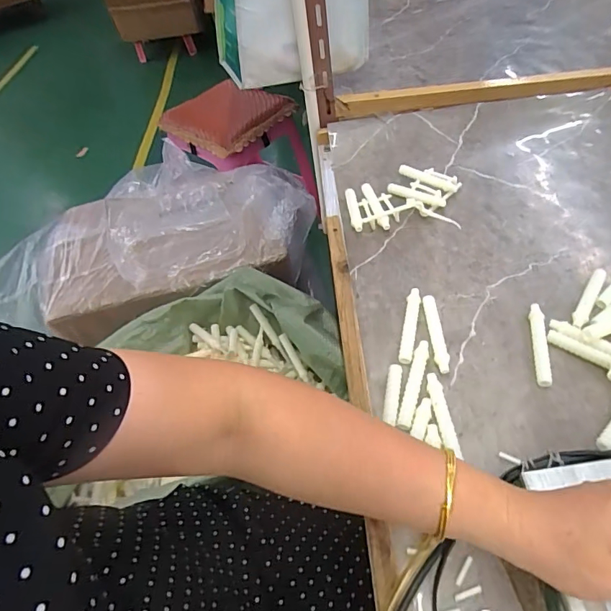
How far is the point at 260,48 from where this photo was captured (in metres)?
0.608

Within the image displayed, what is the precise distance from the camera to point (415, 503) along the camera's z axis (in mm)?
303

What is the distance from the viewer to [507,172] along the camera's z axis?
24.41 inches

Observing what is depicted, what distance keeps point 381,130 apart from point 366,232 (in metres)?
0.232

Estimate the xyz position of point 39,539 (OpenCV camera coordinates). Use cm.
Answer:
(-9.6, 8.4, 18.9)

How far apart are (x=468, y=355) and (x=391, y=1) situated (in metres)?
1.032

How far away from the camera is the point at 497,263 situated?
52.8 centimetres

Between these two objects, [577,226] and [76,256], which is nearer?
[577,226]

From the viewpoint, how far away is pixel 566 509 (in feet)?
0.887

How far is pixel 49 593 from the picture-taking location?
0.186 m

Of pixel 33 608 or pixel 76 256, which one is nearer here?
pixel 33 608

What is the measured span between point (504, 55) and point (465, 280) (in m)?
0.584

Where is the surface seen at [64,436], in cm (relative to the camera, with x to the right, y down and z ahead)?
(-11.4, 6.0, 23.7)

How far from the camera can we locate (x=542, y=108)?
66.8 cm

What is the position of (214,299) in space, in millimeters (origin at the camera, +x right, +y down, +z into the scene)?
(-160, -21, 826)

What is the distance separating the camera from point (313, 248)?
1.452 m

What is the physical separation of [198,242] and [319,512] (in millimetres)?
593

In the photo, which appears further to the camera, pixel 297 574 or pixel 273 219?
pixel 273 219

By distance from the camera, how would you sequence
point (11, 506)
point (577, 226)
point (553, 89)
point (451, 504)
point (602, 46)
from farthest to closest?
point (602, 46), point (553, 89), point (577, 226), point (451, 504), point (11, 506)

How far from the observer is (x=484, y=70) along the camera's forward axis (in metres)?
0.759

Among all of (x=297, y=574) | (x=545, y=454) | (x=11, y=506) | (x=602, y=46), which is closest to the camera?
(x=11, y=506)

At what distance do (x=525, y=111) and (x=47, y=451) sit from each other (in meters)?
0.780

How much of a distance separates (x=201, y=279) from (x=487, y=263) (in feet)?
1.827
